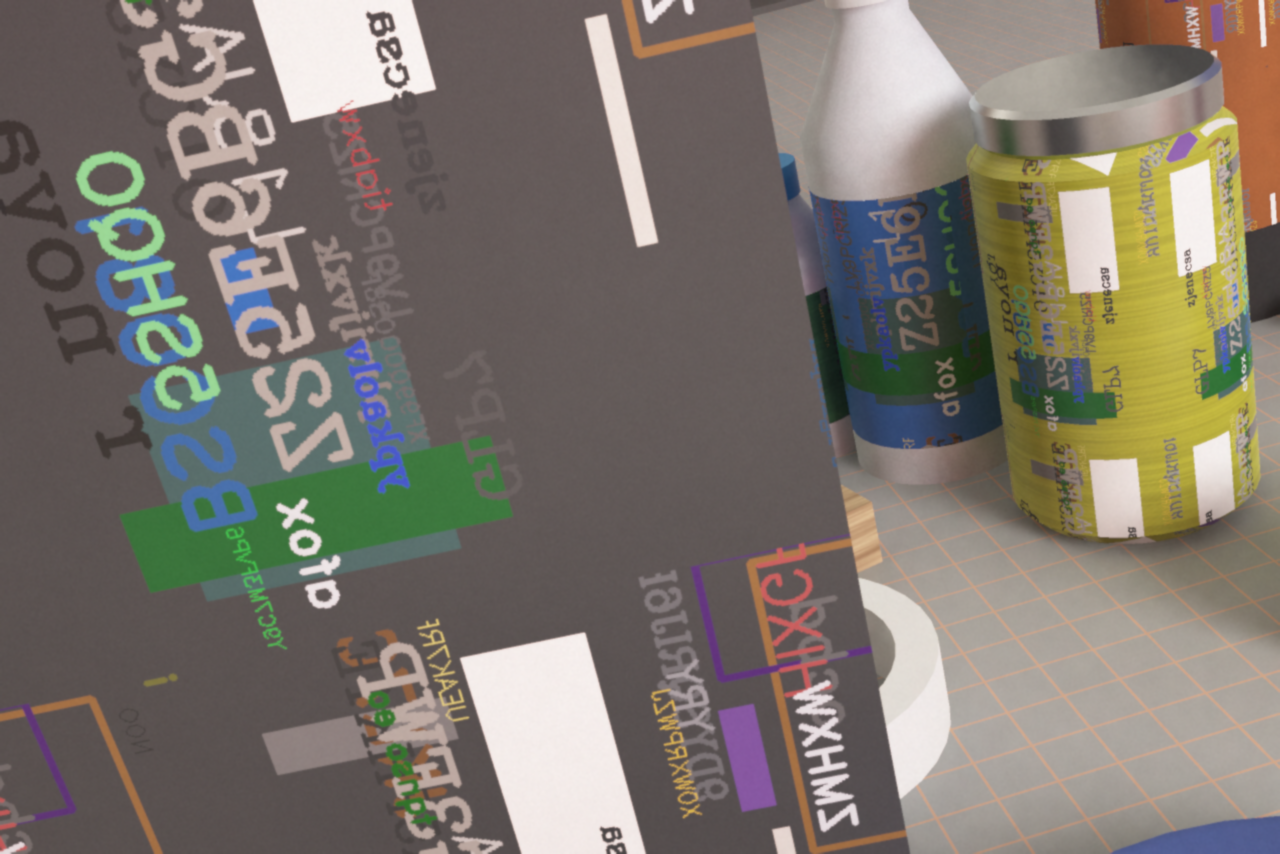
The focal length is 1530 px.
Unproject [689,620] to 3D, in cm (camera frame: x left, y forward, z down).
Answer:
(-0.9, 29.3, 3.7)

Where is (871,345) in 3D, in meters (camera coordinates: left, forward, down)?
(-0.084, 0.556, -0.030)

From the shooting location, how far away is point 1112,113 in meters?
0.442

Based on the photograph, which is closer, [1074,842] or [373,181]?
[373,181]

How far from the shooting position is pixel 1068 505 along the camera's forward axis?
1.645 feet

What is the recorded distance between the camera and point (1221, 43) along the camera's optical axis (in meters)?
0.592

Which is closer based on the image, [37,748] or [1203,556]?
[37,748]

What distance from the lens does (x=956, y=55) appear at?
47.77 inches

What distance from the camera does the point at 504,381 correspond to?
0.894ft

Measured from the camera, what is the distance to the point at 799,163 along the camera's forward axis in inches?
40.27

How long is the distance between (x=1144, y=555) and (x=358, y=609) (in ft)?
0.977

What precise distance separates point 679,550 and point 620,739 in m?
0.044

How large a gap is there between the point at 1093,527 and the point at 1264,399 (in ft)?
0.400

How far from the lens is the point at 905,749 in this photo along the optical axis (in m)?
0.410

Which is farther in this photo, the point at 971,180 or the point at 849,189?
the point at 849,189

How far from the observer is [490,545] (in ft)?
0.937

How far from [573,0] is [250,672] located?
14.1 centimetres
